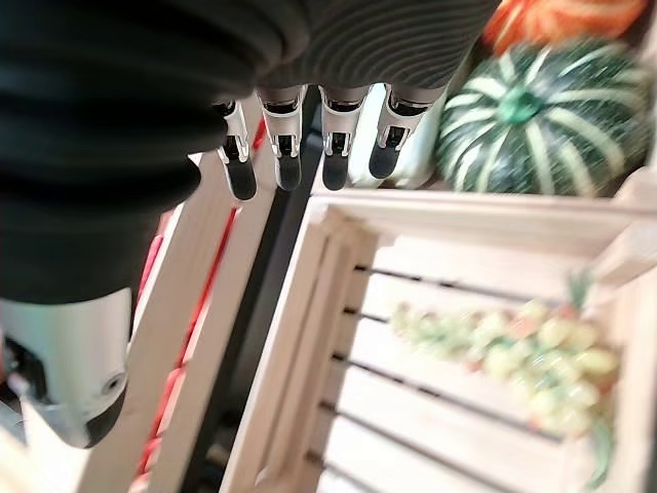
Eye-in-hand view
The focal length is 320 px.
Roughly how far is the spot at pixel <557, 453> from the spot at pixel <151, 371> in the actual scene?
46.3 cm

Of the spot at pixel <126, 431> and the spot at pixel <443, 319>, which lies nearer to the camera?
The spot at pixel <126, 431>

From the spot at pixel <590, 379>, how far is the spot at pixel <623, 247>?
13.0 cm

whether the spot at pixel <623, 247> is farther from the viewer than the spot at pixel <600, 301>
No

